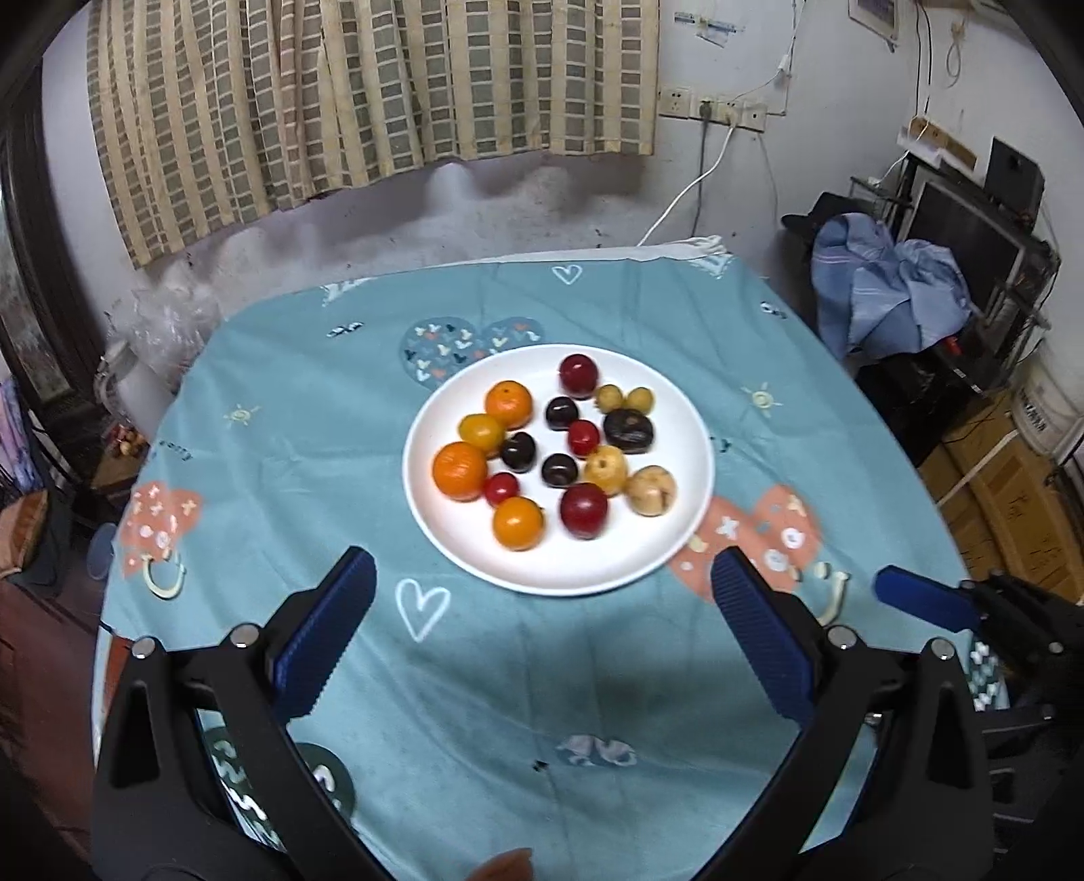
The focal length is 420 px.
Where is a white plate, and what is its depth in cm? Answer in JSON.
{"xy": [634, 545], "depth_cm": 30.4}
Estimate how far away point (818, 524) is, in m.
0.30
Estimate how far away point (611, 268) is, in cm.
57.9
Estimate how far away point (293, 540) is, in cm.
31.0
